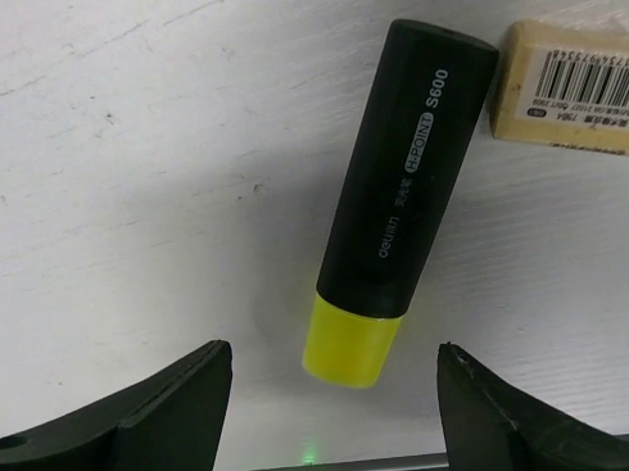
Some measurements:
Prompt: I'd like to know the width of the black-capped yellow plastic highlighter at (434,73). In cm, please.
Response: A gripper closing on the black-capped yellow plastic highlighter at (434,73) needs an opening of about 2.6 cm.

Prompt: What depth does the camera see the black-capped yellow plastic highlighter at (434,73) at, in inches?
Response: The black-capped yellow plastic highlighter at (434,73) is at a depth of 4.1 in.

